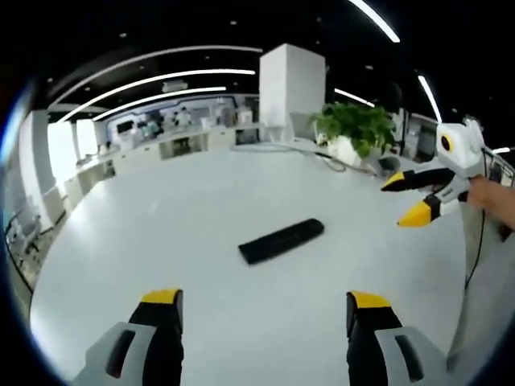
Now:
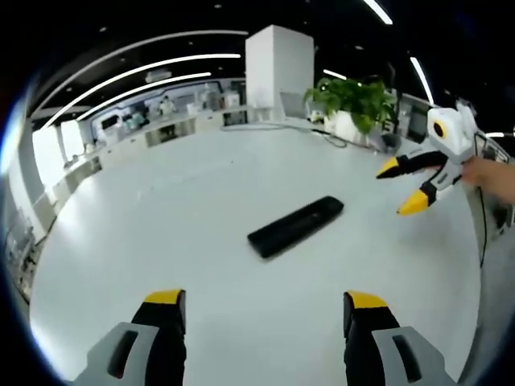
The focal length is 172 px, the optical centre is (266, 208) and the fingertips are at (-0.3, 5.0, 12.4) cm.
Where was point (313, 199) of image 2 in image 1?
[301, 219]
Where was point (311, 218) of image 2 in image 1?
[292, 237]
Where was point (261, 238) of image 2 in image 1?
[248, 249]
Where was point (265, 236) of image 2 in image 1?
[252, 247]
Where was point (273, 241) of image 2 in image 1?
[259, 252]
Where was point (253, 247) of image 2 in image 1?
[243, 256]
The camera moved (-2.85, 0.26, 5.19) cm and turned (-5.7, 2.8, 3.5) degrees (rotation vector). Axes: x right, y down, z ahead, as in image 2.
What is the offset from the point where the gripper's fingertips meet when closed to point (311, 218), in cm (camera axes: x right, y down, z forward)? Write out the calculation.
Match in image 1: (292, 237)
Lens distortion: small
With the camera's turn undone = (292, 237) rotated by (5.7, -2.8, -3.5) degrees = (284, 218)
Disparity in x = 284 − 311 = -27 px
Pixels from centre = 284 − 266 = 18 px
Depth = (focal length × move right − pixels from centre × move ahead) ÷ disparity = (172 × (-2.85) − 18 × 5.19) ÷ (-27) = (-490.2 − 93.42) ÷ (-27) = -583.62 ÷ (-27) = 21.6 cm
Right of the camera = (x − centre x) × depth ÷ focal length = (311 − 266) × 21.6 ÷ 172 = 5.7 cm
Down from the camera = (y − centre y) × depth ÷ focal length = (218 − 208) × 21.6 ÷ 172 = 1.3 cm
Offset = (right, down, depth) − fingertips = (5.7, 1.3, 21.6) − (-0.3, 5.0, 12.4) = (6.0, -3.7, 9.2) cm
Between the fingers? no
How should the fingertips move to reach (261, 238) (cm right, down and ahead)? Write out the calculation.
Match in image 1: (248, 249)
Lens distortion: small
With the camera's turn undone = (248, 249) rotated by (5.7, -2.8, -3.5) degrees = (242, 233)
Disparity in x = 242 − 261 = -19 px
Pixels from centre = 242 − 266 = -24 px
Depth = (focal length × move right − pixels from centre × move ahead) ÷ disparity = (172 × (-2.85) − (-24) × 5.19) ÷ (-19) = (-490.2 − (-124.56)) ÷ (-19) = -365.64 ÷ (-19) = 19.2 cm
Right of the camera = (x − centre x) × depth ÷ focal length = (261 − 266) × 19.2 ÷ 172 = -0.6 cm
Down from the camera = (y − centre y) × depth ÷ focal length = (238 − 208) × 19.2 ÷ 172 = 3.3 cm
Offset = (right, down, depth) − fingertips = (-0.6, 3.3, 19.2) − (-0.3, 5.0, 12.4) = (-0.3, -1.7, 6.8) cm
Between the fingers? no
